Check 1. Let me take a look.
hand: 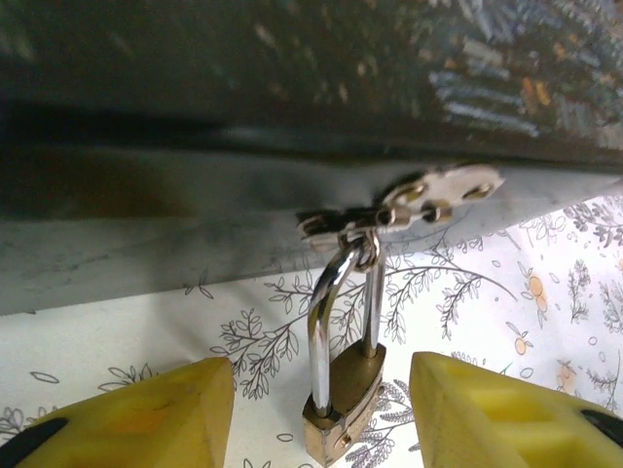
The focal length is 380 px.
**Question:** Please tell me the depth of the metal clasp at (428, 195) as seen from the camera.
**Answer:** roughly 0.054m

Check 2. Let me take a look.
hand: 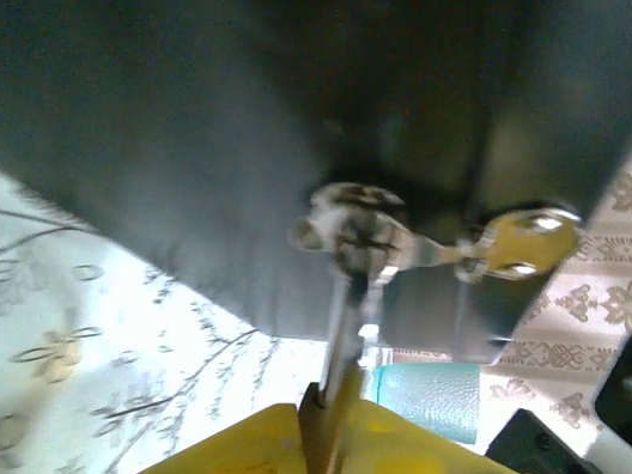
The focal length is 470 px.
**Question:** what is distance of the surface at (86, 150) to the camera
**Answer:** roughly 0.063m

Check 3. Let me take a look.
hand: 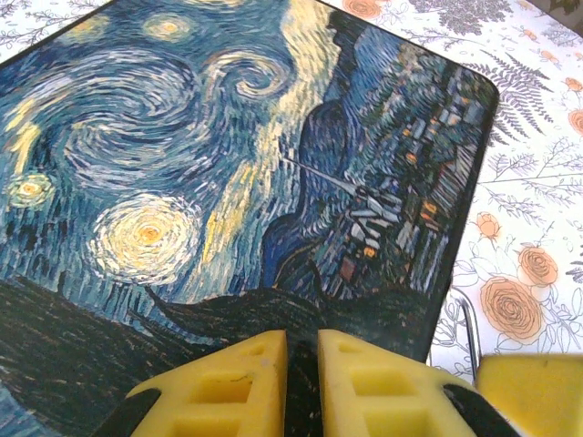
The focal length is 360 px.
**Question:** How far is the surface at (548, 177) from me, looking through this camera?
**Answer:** roughly 0.272m

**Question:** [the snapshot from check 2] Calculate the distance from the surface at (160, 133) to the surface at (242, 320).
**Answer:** roughly 0.109m

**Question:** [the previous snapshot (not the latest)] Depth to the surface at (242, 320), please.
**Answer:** roughly 0.159m

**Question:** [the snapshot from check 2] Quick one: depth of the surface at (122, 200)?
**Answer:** roughly 0.077m

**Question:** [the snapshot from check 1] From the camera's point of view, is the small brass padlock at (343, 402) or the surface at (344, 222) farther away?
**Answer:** the small brass padlock at (343, 402)

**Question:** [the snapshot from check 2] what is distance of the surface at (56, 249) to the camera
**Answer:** roughly 0.084m

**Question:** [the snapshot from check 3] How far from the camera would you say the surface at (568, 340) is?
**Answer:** roughly 0.206m

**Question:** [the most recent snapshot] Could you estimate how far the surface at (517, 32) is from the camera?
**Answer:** roughly 0.377m

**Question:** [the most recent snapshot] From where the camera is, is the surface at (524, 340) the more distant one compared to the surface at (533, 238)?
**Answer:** no

